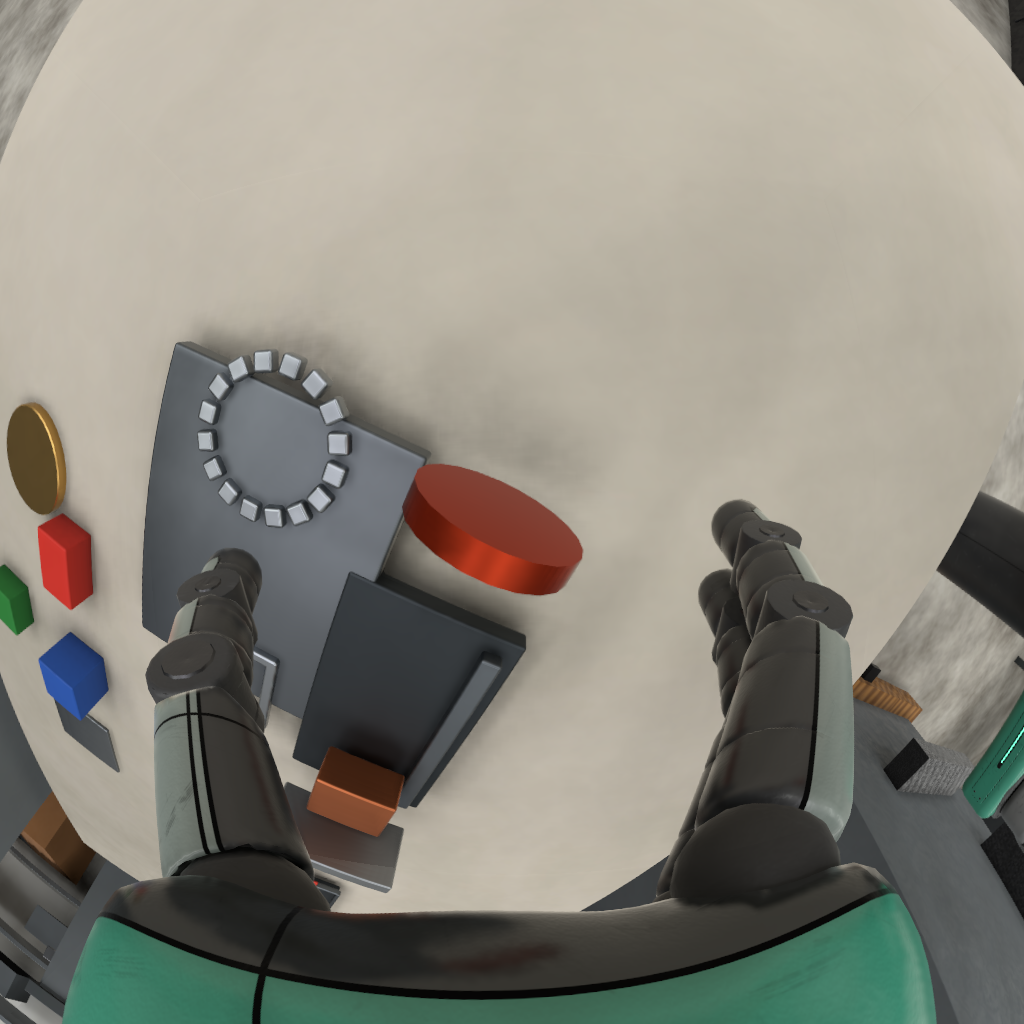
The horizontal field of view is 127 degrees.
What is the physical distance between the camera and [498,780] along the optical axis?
0.305m

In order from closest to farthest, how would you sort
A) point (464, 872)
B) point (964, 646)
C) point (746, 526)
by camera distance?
point (746, 526) < point (464, 872) < point (964, 646)

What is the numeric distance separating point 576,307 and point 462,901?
0.587m

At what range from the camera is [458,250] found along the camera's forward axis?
0.611 feet

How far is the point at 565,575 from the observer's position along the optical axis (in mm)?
154

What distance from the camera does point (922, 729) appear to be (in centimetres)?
140.0

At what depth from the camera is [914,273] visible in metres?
0.172

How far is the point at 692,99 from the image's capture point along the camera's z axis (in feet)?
0.498

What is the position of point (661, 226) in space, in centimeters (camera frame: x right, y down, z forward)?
(7.0, -13.3, 17.9)

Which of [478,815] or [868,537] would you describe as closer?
[868,537]

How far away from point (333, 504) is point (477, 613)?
0.099 meters

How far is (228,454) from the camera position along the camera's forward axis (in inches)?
7.88

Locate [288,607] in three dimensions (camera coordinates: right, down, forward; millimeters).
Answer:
(-123, 53, 230)

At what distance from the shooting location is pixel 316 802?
0.762ft

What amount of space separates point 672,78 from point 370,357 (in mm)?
213

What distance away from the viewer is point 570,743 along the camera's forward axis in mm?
288

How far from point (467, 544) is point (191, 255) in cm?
22.5

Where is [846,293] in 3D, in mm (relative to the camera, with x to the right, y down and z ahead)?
(179, -117, 182)

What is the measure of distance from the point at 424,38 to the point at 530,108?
0.074 m

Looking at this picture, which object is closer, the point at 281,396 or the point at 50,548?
the point at 281,396

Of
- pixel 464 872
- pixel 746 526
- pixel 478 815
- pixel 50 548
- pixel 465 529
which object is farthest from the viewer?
pixel 464 872

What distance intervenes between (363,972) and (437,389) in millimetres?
212

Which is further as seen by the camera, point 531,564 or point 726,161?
point 726,161
